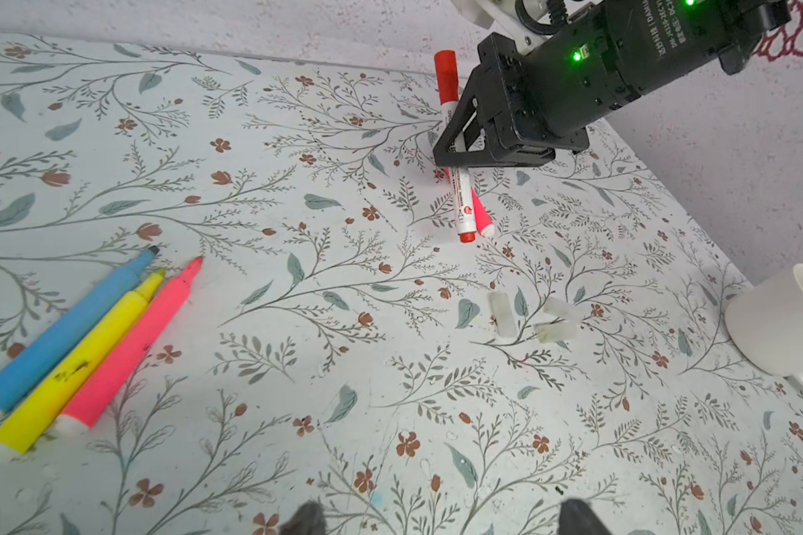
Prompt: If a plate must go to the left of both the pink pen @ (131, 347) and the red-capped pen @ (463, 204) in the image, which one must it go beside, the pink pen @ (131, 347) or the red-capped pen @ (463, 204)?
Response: the pink pen

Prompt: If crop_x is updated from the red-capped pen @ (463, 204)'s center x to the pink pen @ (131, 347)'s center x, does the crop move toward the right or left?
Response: left

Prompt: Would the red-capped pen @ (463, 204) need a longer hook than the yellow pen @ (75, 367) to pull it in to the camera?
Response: yes

